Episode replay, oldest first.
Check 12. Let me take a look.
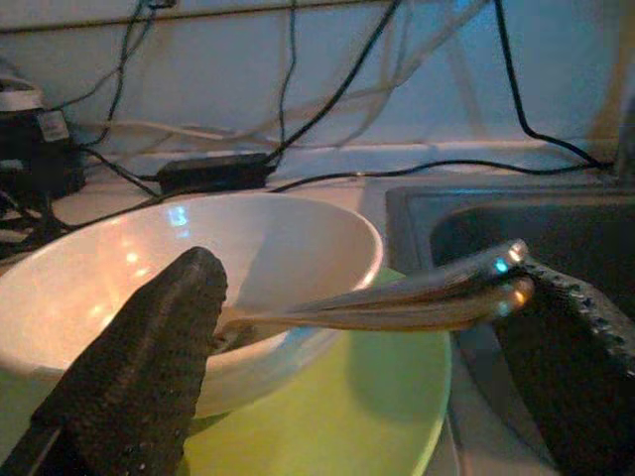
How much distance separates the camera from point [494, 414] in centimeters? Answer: The image puts point [494, 414] at a depth of 18.0 cm.
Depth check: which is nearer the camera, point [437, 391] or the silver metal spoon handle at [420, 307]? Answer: Comparing how far point [437, 391] and the silver metal spoon handle at [420, 307] are from the camera, the nearer is the silver metal spoon handle at [420, 307].
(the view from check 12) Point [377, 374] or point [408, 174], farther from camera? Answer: Of point [377, 374] and point [408, 174], the one with the larger depth is point [408, 174].
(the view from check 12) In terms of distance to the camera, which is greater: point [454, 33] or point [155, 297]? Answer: Depth comparison of point [454, 33] and point [155, 297]: the farther is point [454, 33].
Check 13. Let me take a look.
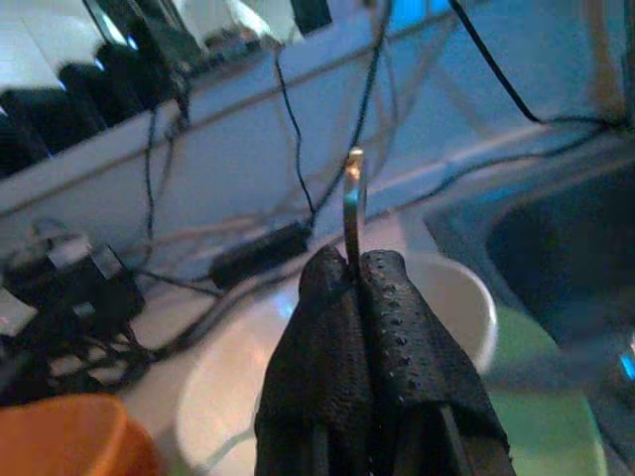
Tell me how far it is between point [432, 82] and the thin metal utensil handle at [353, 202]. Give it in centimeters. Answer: The distance separating point [432, 82] and the thin metal utensil handle at [353, 202] is roughly 43.1 cm.
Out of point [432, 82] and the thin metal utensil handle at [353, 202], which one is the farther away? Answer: Of point [432, 82] and the thin metal utensil handle at [353, 202], the one with the larger depth is point [432, 82].
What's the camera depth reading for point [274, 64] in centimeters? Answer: The z-distance from the camera to point [274, 64] is 45.6 cm.
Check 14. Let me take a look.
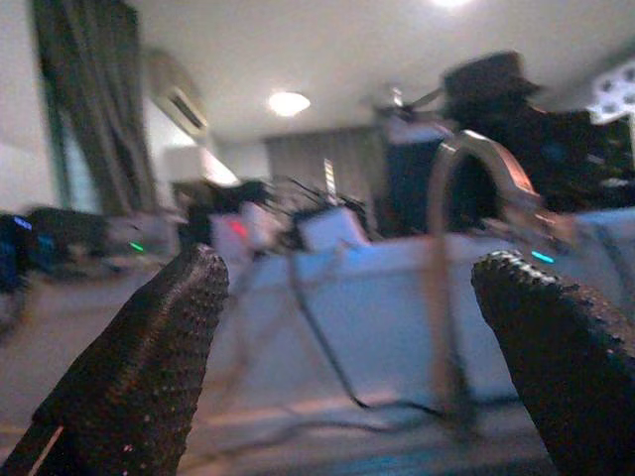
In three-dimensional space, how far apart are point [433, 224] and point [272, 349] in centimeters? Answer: Point [433, 224] and point [272, 349] sit about 25.4 cm from each other.
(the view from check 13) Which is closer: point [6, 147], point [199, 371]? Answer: When point [6, 147] and point [199, 371] are compared by distance to the camera, the closer is point [199, 371].
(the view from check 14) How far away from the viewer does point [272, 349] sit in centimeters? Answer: As far as I can tell, point [272, 349] is 51.3 cm from the camera.
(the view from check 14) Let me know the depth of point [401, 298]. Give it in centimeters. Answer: Point [401, 298] lies at roughly 52.2 cm from the camera.
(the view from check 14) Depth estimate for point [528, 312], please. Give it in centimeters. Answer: The z-distance from the camera to point [528, 312] is 7.9 cm.
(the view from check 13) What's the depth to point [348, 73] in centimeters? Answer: In camera coordinates, point [348, 73] has a depth of 45.9 cm.
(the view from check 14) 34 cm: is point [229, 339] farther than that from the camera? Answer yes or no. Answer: Yes
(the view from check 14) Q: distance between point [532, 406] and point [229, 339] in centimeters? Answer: The distance from point [532, 406] to point [229, 339] is 46.8 cm.
